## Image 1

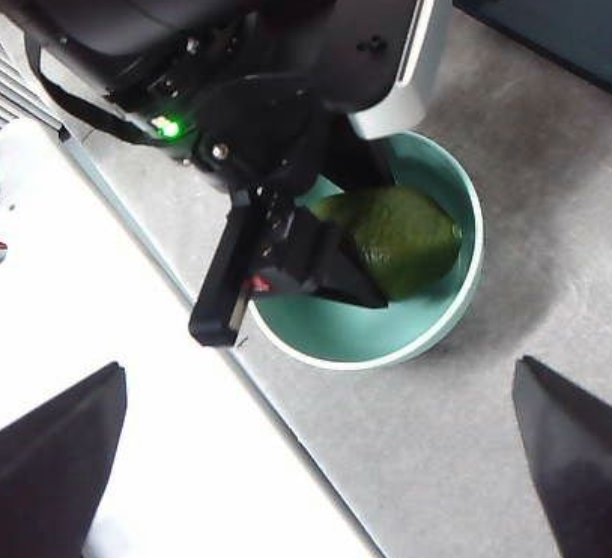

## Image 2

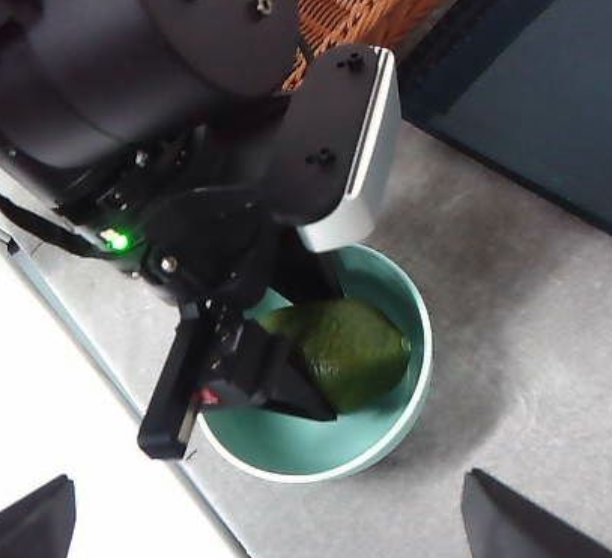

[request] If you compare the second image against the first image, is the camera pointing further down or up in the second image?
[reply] Up
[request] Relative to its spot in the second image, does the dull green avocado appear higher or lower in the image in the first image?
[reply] Higher
